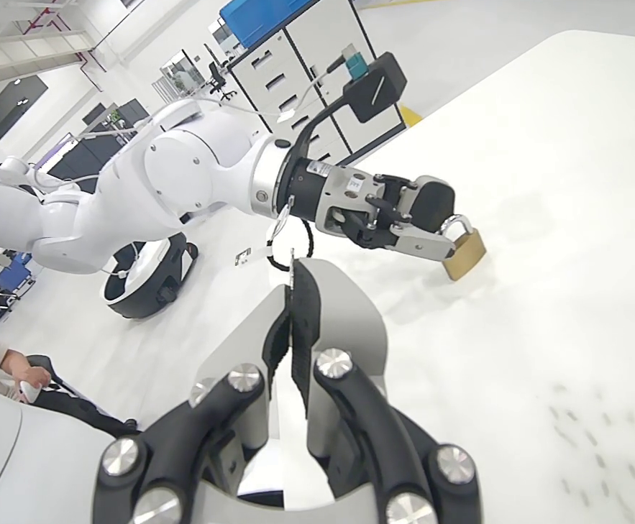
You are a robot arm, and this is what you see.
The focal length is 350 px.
Need the farther of the surface at (538, 187) and the surface at (536, 368) from the camera.
The surface at (538, 187), by depth.
Which one is more distant from the lens: the surface at (293, 413) or the surface at (618, 254)?
I think the surface at (293, 413).
Please give distance of the surface at (592, 238) from the surface at (417, 285).
Approximately 14.6 cm.
i need the depth for the surface at (592, 238)
The surface at (592, 238) sits about 30.5 cm away.
What's the depth to the surface at (430, 302)?
About 34.9 cm from the camera.
Estimate the distance between the camera and the surface at (417, 285).
Its depth is about 37.5 cm.
Measure the surface at (430, 302) to the surface at (538, 187), straight line.
16.4 cm or so.
